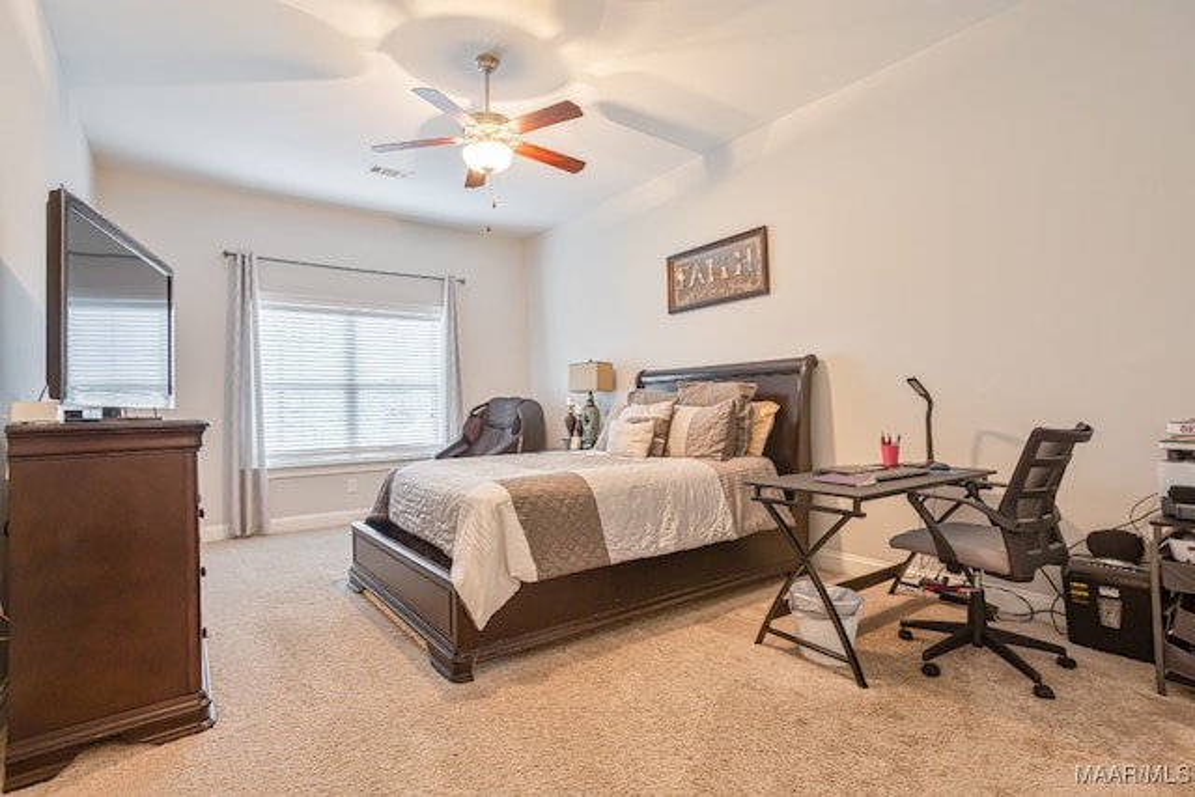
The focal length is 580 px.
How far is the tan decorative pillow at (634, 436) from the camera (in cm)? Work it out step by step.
Edges: (608, 438), (654, 438)
True span ≈ 29.0 cm
Apparent span = 654 - 608 = 46 px
Distance from the camera = focal length × true span / apparent span = 580 × 29.0 / 46 = 365.7 cm
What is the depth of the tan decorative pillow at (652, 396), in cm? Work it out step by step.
Edges: (627, 395), (677, 395)
True span ≈ 36.8 cm
Apparent span = 677 - 627 = 50 px
Distance from the camera = focal length × true span / apparent span = 580 × 36.8 / 50 = 426.9 cm
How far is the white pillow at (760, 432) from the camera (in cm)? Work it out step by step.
Edges: (767, 400), (748, 456)
True span ≈ 36.9 cm
Apparent span = √((767 - 748)² + (456 - 400)²) = 59 px
Distance from the camera = focal length × true span / apparent span = 580 × 36.9 / 59 = 362.7 cm
